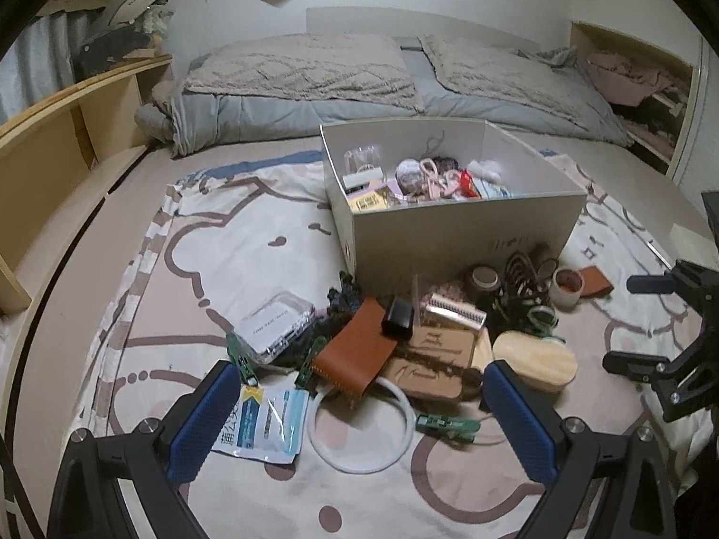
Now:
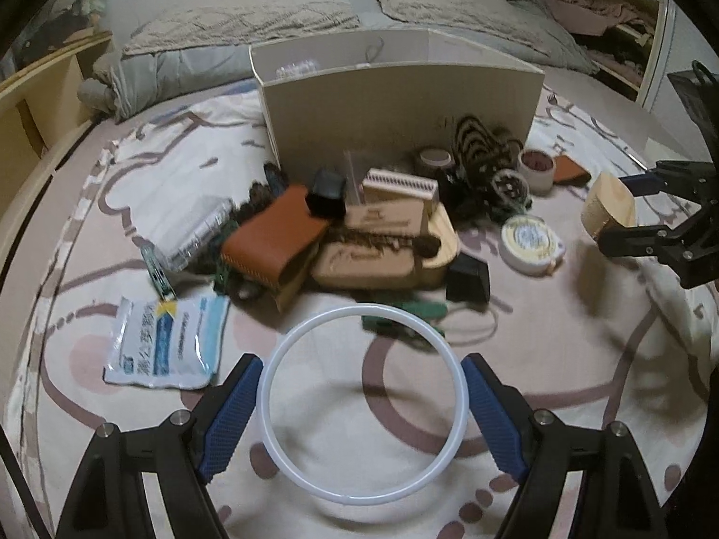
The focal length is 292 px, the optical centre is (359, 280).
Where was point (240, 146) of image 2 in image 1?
[308, 229]
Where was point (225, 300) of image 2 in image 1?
[305, 394]
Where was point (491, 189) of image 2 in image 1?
[526, 317]
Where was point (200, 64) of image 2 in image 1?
[262, 115]
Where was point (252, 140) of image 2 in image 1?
[318, 224]
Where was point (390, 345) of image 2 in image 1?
[434, 443]
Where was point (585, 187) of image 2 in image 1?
[607, 297]
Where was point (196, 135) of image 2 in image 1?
[261, 203]
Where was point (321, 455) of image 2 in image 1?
[376, 517]
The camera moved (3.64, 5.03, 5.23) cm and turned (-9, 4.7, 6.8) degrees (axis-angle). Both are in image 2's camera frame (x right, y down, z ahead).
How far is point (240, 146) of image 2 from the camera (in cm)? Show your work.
In image 1: (308, 229)
Lens distortion: too large to triangulate
Depth ≈ 32.3 cm
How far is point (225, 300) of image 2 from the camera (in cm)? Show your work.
In image 1: (305, 394)
Lens distortion: too large to triangulate
Depth ≈ 18.5 cm
